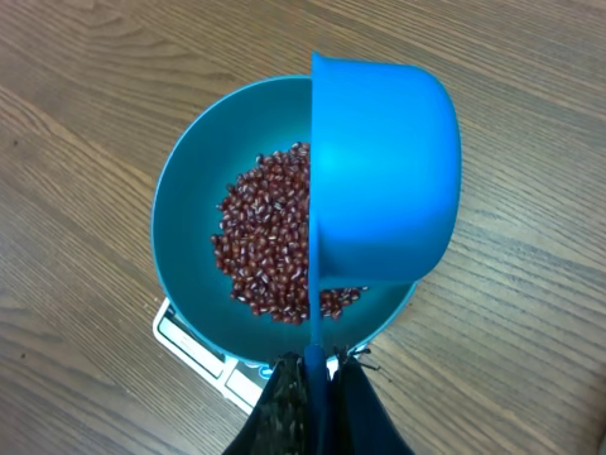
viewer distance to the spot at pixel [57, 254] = 39.7cm.
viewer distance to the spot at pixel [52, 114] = 42.3cm.
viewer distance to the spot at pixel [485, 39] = 31.8cm.
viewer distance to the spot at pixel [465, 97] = 31.6cm.
